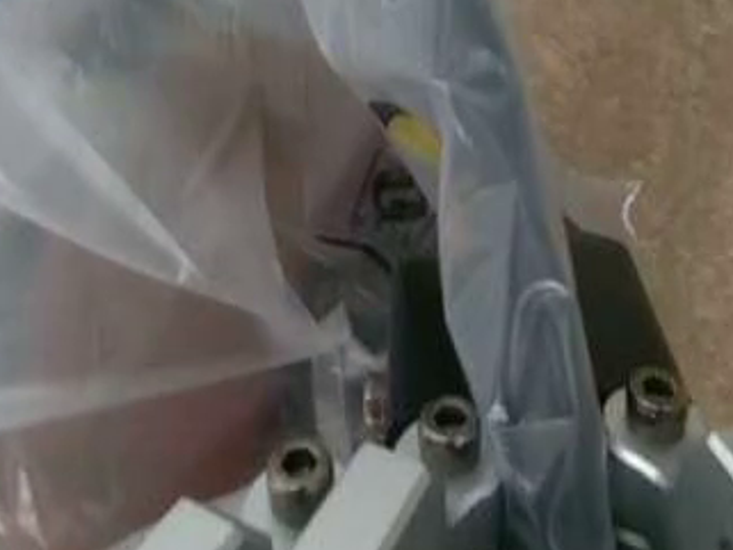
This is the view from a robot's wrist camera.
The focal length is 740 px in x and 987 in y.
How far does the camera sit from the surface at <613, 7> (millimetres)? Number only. 318
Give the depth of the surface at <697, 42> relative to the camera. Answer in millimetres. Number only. 297
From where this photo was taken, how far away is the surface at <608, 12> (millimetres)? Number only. 319
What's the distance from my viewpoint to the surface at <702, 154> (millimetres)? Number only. 295
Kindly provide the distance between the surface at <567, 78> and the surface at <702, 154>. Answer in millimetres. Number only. 65
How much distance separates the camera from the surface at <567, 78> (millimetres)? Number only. 330
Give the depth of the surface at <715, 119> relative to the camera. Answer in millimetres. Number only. 292
